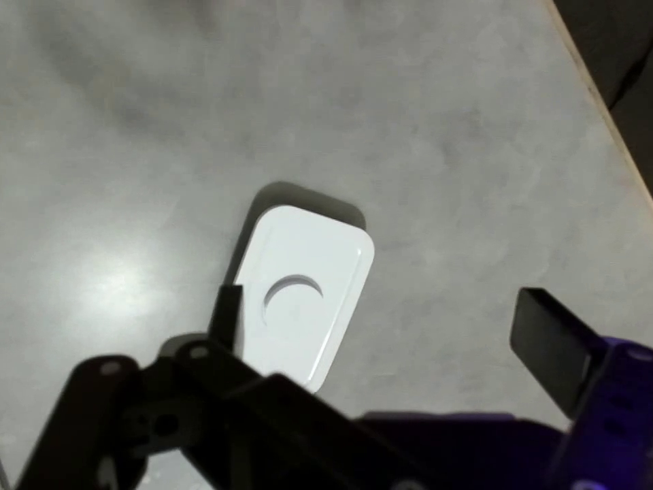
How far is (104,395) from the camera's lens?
0.311 ft

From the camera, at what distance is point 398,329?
19.02 inches

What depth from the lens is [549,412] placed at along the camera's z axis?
580mm

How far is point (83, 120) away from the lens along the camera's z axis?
0.35 metres

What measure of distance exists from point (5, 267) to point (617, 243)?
1.875 feet

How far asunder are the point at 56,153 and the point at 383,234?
0.27m

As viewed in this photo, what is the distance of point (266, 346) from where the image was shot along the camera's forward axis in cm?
40.7

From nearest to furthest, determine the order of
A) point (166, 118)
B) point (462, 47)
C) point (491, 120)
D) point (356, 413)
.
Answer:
point (166, 118), point (462, 47), point (491, 120), point (356, 413)

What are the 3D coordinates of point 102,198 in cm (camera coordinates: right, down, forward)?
(-16.9, -3.5, 36.5)

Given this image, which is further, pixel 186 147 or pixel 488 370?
pixel 488 370

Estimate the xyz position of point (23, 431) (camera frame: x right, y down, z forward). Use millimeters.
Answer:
(-249, 154, 394)

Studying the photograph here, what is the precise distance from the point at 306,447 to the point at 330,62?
360mm

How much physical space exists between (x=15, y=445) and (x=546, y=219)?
1.703 ft

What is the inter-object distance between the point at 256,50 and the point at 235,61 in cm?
1.8

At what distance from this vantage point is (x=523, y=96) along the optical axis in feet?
1.50

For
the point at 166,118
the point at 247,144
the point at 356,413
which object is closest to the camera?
the point at 166,118

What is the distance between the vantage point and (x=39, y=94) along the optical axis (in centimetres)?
33.3

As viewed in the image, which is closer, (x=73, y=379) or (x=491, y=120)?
(x=73, y=379)

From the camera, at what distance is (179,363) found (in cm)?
10.8

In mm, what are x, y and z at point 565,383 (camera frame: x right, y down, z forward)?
(63, 36, 136)

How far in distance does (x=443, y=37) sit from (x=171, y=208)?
261mm

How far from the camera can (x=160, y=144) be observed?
0.37m

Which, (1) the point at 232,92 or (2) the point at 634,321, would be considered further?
(2) the point at 634,321
